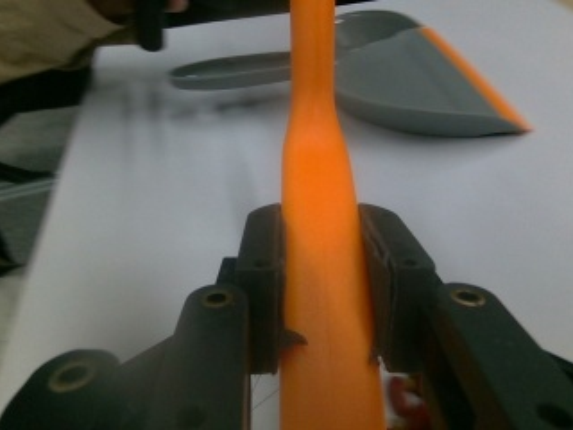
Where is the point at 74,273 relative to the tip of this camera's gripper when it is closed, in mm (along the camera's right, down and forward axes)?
(-130, 27, 109)

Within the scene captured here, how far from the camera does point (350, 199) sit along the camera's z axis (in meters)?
0.098

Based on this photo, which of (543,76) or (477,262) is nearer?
(477,262)

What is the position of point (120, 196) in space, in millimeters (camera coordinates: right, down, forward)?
(-112, -13, 262)

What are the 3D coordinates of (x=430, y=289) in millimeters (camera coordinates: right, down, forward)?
(28, 14, 74)

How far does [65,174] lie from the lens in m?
0.281

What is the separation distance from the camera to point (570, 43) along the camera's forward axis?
1.183 feet

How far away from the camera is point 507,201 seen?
236 millimetres

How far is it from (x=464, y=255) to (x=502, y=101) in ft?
0.524

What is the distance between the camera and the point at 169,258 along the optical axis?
0.736ft

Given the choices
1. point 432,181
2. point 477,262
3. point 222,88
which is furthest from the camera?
point 222,88

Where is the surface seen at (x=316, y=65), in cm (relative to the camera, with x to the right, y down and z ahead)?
(0.8, -4.1, 10.7)

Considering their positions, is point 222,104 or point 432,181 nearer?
point 432,181

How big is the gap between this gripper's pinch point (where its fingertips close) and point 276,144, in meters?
0.187

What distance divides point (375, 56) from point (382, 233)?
0.322m

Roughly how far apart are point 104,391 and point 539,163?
28.6cm

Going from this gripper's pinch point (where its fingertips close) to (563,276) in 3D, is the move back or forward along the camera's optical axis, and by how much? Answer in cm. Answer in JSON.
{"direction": "forward", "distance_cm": 8.7}

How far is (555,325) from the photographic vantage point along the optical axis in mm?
182

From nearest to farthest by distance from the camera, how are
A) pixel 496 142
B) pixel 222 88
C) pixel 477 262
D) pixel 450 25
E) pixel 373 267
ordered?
pixel 373 267
pixel 477 262
pixel 496 142
pixel 222 88
pixel 450 25

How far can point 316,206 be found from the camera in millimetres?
95

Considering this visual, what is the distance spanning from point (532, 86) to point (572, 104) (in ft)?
0.112

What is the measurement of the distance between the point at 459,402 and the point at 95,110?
0.359 metres

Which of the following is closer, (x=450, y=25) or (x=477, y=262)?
(x=477, y=262)

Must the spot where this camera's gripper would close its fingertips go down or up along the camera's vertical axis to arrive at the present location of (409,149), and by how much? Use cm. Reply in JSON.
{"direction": "up", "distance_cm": 5.3}

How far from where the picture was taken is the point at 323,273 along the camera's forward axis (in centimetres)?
8.7

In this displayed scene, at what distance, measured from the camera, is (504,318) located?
63mm

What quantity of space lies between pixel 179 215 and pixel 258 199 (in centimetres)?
5.1
